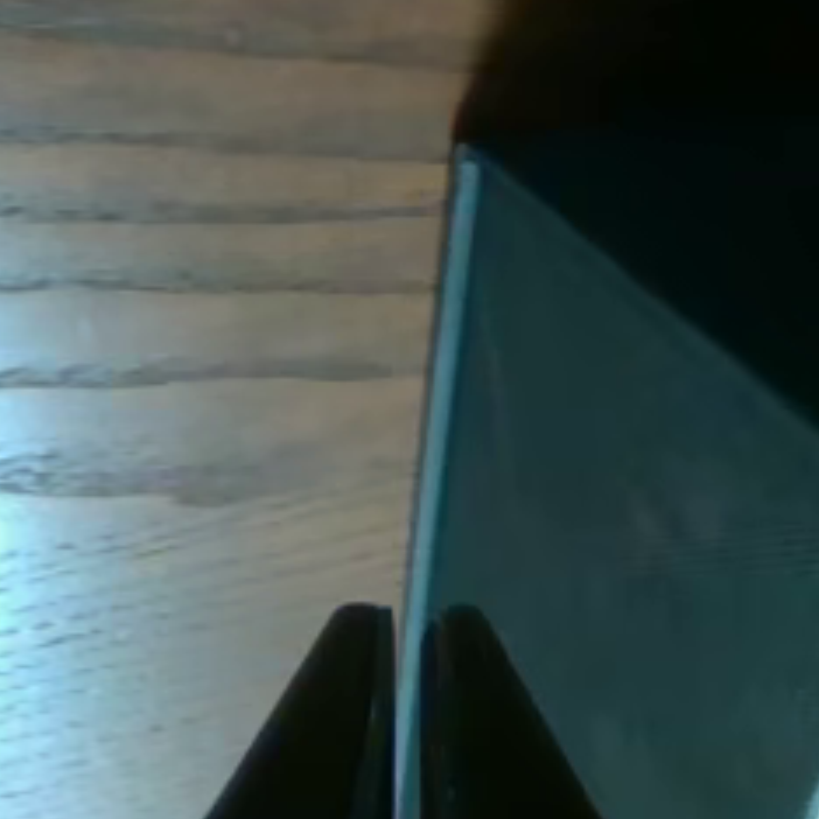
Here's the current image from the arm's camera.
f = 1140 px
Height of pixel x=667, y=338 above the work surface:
49 mm
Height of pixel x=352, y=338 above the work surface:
0 mm
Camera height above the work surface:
124 mm
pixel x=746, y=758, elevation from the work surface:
71 mm
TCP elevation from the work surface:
67 mm
